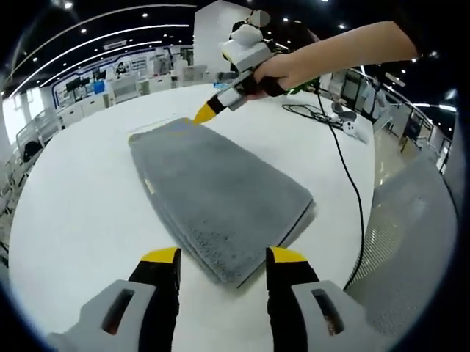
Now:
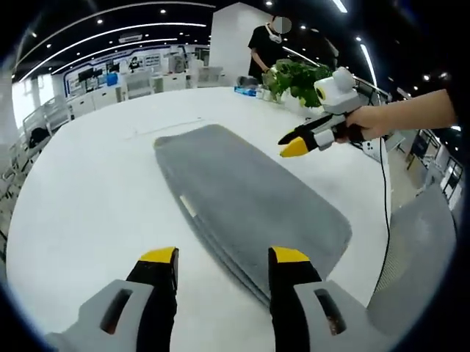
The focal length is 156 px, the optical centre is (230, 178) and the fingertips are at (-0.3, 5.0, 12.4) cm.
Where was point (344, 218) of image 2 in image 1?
[307, 191]
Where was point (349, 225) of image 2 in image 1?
[310, 196]
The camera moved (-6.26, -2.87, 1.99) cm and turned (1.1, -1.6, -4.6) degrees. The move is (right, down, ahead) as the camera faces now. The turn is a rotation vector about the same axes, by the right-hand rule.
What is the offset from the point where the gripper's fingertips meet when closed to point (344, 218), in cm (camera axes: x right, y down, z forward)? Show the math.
Same point in image 1: (307, 191)
Lens distortion: too large to triangulate
Estimated depth ~ 20.4 cm
Right of the camera ~ 19.3 cm
Down from the camera ~ 6.8 cm
From the fingertips = (right, down, depth) - fingertips = (19.3, 6.8, 20.4) - (-0.3, 5.0, 12.4) = (19.6, 1.8, 8.0) cm
Between the fingers? no
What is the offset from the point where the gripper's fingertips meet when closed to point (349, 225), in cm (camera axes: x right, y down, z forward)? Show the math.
Same point in image 1: (310, 196)
Lens distortion: too large to triangulate
Estimated depth ~ 19.3 cm
Right of the camera ~ 19.6 cm
Down from the camera ~ 7.8 cm
From the fingertips = (right, down, depth) - fingertips = (19.6, 7.8, 19.3) - (-0.3, 5.0, 12.4) = (19.9, 2.8, 6.9) cm
Between the fingers? no
